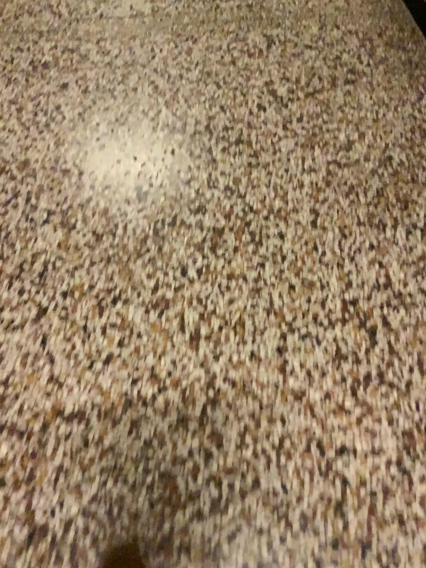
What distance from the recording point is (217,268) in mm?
1298

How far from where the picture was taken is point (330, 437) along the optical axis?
1081mm

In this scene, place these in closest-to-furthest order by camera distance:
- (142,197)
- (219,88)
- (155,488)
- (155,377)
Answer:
(155,488)
(155,377)
(142,197)
(219,88)

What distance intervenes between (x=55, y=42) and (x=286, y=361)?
4.84 feet

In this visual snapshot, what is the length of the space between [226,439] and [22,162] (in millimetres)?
1035

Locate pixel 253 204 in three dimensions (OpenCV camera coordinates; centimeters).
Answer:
(12, -22, 142)

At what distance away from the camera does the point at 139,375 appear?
3.73ft

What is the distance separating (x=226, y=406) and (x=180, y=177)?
0.72 m

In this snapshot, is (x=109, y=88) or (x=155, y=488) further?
(x=109, y=88)

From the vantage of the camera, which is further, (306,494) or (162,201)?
(162,201)

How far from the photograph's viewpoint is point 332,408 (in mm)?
1115

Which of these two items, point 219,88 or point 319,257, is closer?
point 319,257

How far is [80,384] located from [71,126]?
0.88 meters

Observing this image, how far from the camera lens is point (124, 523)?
98 cm

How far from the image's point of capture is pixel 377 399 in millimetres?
1131

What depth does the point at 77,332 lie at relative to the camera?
1186mm

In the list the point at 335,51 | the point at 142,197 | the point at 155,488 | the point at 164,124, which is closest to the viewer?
the point at 155,488

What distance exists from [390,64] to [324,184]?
2.32ft

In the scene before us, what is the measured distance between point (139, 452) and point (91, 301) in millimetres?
406

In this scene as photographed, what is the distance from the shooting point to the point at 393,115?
1.65 meters

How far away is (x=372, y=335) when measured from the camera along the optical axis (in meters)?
1.22

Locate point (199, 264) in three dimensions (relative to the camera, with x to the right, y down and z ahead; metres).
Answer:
(-0.03, -0.04, 1.30)

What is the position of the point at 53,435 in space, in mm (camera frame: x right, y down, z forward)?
(-356, 351, 1057)
